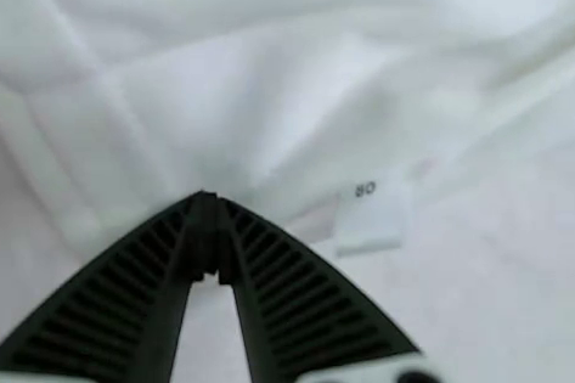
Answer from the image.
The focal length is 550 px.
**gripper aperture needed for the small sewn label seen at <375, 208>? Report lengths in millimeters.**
19

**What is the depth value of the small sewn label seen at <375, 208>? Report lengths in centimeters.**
14

